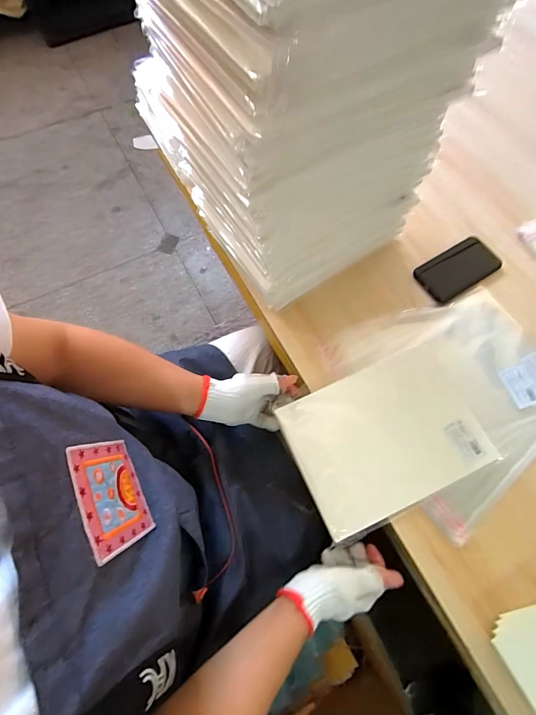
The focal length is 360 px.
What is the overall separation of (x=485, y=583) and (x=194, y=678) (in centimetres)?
35.4

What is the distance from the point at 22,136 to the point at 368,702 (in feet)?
8.227

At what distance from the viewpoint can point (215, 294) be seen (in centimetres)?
149.8

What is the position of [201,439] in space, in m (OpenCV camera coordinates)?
(-0.097, 0.120, 0.528)

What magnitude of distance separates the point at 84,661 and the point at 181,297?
1379 mm

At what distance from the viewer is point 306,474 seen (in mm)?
499

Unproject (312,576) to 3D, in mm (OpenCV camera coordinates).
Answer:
(54, 263, 432)

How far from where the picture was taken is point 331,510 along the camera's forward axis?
477 millimetres

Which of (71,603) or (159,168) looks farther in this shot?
(159,168)

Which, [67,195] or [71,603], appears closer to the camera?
[71,603]

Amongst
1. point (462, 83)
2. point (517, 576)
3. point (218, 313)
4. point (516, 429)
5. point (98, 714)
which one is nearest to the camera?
point (98, 714)

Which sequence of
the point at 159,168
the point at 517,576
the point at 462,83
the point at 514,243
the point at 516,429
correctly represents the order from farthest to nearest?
the point at 159,168, the point at 514,243, the point at 516,429, the point at 517,576, the point at 462,83

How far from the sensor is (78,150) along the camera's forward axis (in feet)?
5.637

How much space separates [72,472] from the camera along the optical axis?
0.811ft

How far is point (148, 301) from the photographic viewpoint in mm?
1489

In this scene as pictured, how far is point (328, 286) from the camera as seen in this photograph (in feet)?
1.962

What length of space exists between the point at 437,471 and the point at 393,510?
8.3 centimetres

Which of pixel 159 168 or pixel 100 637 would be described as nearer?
pixel 100 637

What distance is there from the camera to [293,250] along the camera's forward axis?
0.462 meters

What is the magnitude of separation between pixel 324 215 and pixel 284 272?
0.291 ft

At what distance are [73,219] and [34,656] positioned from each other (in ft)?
5.937

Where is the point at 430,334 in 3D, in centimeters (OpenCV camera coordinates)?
(25.9, -3.6, 57.2)

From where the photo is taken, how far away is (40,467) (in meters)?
0.228
